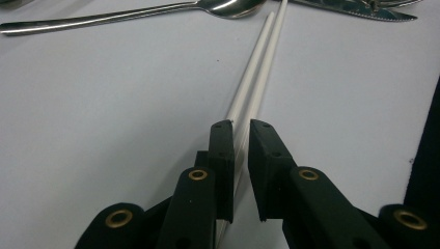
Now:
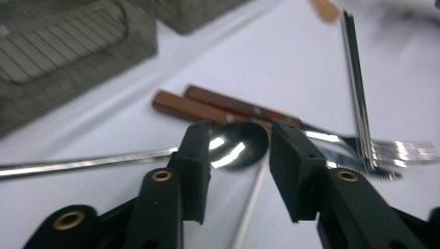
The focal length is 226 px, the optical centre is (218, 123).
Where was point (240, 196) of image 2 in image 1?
[247, 36]
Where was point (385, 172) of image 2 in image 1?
[392, 13]
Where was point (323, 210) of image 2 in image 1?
on the gripper
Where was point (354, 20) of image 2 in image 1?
out of view
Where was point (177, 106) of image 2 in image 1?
out of view
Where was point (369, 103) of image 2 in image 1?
out of view
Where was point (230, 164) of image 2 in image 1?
[235, 9]
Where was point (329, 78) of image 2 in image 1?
out of view
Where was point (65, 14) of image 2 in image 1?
out of view
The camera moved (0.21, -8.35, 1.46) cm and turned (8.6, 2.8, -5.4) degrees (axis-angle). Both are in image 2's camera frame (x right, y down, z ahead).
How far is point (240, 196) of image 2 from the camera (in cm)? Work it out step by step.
In image 1: (247, 36)
Lens distortion: small
Without the rotation = (247, 36) rotated by (-8.6, -2.8, 5.4) degrees = (241, 76)
Shift in y = 76 − 196 = -120 px
Pixels from centre = 76 − 123 = -47 px
Depth = (focal length × move down − pixels from centre × move ahead) / shift = (226 × (-8.35) − (-47) × 1.46) / (-120) = (-1887.1 − (-68.62)) / (-120) = -1818.48 / (-120) = 15.2 cm
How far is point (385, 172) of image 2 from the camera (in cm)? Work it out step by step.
In image 1: (392, 13)
Lens distortion: small
Without the rotation = (392, 13) rotated by (-8.6, -2.8, 5.4) degrees = (374, 70)
Shift in y = 70 − 172 = -102 px
Pixels from centre = 70 − 123 = -53 px
Depth = (focal length × move down − pixels from centre × move ahead) / shift = (226 × (-8.35) − (-53) × 1.46) / (-102) = (-1887.1 − (-77.38)) / (-102) = -1809.72 / (-102) = 17.7 cm
